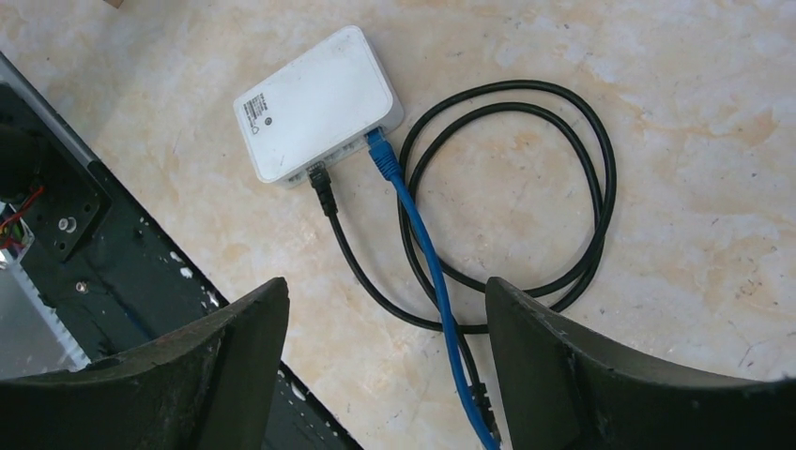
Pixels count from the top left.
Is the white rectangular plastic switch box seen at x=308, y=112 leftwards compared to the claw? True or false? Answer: True
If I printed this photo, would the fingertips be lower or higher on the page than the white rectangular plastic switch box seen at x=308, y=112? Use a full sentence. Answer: In the photo, the fingertips appear lower than the white rectangular plastic switch box seen at x=308, y=112.
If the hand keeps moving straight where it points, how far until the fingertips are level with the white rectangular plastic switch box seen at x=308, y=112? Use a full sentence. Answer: The fingertips would draw even with the white rectangular plastic switch box seen at x=308, y=112 after a forward move of 0.143 m.
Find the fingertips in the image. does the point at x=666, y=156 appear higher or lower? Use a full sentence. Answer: In the image, the point at x=666, y=156 appears higher than the fingertips.
